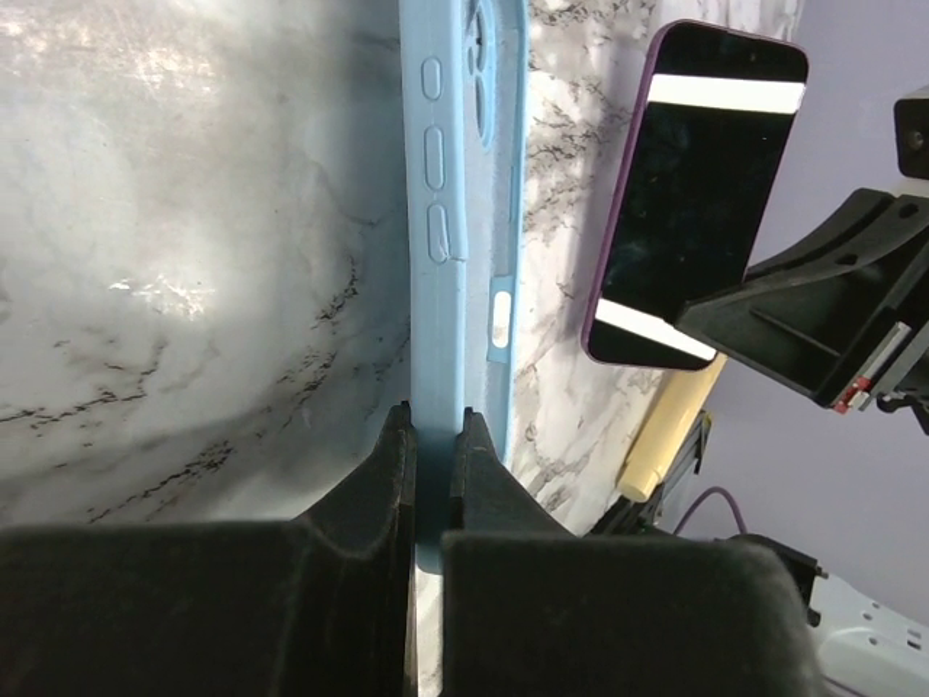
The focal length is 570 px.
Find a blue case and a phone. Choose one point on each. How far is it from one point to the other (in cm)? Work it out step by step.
Blue case: pixel (479, 204), depth ~ 16.4 cm
Phone: pixel (720, 93), depth ~ 23.1 cm
Difference in the image plane ~ 11.9 cm
Depth difference = 23.1 - 16.4 = 6.7 cm
Straight-line distance = sqrt(difference in the image plane**2 + depth difference**2) = sqrt(11.9**2 + 6.7**2) = 13.7 cm
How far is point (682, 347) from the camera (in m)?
0.275
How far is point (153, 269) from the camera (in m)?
0.104
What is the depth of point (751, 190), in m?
0.246
